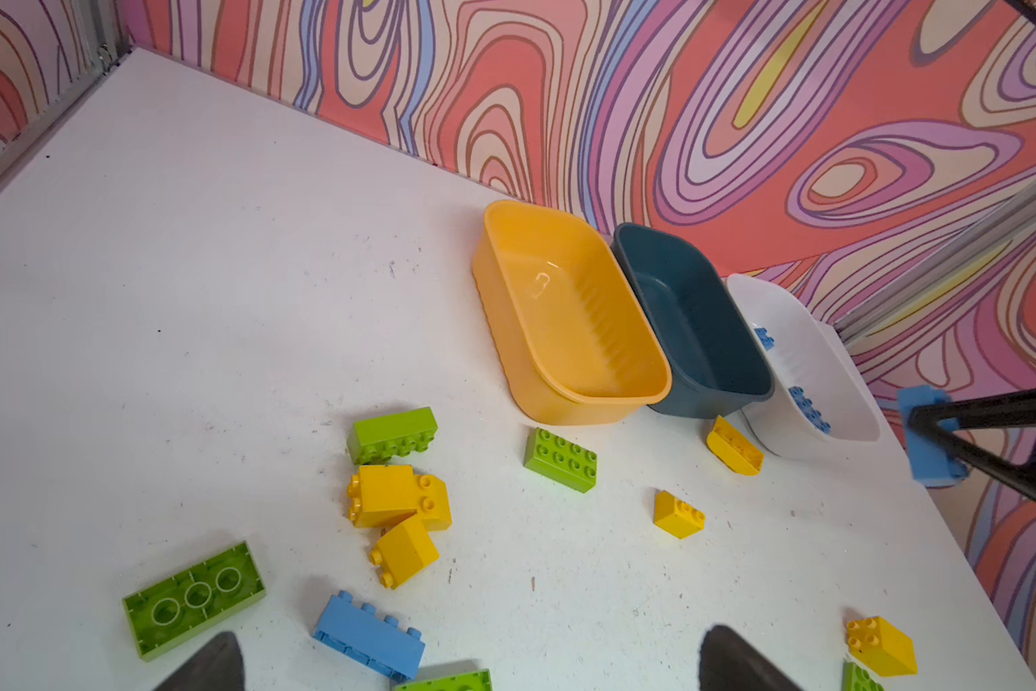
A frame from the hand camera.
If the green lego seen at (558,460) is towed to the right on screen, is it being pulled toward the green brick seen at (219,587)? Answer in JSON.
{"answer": "no"}
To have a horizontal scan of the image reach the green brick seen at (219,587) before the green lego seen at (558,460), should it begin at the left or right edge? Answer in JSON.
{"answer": "left"}
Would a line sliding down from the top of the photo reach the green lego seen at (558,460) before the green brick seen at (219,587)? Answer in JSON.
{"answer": "yes"}
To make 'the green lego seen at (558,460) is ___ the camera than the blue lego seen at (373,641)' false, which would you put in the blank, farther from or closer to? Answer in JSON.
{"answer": "closer to"}
